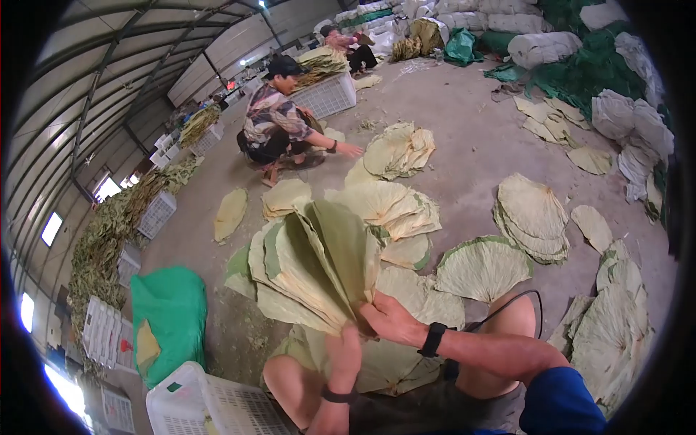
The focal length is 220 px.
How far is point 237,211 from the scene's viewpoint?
65.95 inches

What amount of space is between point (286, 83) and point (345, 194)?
2.469 ft

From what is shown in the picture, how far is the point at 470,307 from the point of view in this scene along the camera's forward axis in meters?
0.643

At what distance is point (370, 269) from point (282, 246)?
134mm

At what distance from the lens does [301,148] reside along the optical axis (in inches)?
58.15

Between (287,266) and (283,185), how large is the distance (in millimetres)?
1344

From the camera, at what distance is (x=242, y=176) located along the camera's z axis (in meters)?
2.038

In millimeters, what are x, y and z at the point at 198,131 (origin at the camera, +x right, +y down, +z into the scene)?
(-2696, -1378, 3323)

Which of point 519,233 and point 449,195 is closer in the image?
point 519,233

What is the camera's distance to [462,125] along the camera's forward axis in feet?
3.914

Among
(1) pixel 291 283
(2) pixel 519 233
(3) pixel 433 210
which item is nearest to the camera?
(1) pixel 291 283

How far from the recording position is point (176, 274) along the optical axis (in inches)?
46.00

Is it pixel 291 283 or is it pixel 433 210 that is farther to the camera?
pixel 433 210

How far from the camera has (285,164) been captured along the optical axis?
1653 millimetres

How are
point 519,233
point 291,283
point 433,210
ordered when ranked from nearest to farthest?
1. point 291,283
2. point 519,233
3. point 433,210

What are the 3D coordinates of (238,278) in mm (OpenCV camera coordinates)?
(-150, 102, 279)

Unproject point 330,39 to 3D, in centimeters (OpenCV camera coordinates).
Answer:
(-16.2, -203.6, 215.6)

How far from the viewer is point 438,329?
273 mm

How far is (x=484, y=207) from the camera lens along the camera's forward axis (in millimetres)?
856

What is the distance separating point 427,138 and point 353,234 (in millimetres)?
1171

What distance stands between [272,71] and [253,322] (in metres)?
1.446

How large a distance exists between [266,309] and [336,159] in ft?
4.291
